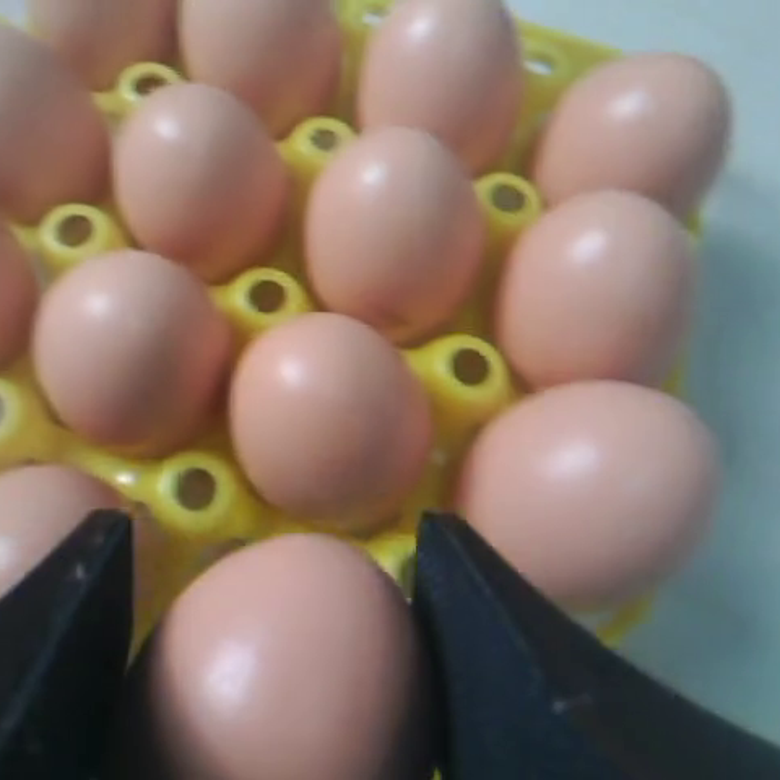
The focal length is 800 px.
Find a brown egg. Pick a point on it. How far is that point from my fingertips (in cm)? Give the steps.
Where the fingertips would meet: pixel (278, 568), depth: about 12.0 cm
Brown egg: pixel (285, 667), depth: about 9.2 cm
Forward = object depth - fingertip depth = 9.2 - 12.0 = -2.8 cm
Right of the fingertips: about 0.1 cm
Down from the fingertips: about 0.4 cm
Total distance = sqrt(forward^2 + right^2 + down^2) = sqrt((-2.8)^2 + 0.1^2 + 0.4^2) = 2.8 cm
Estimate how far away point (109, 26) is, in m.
0.203
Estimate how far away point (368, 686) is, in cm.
9.4
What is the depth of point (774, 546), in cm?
21.7
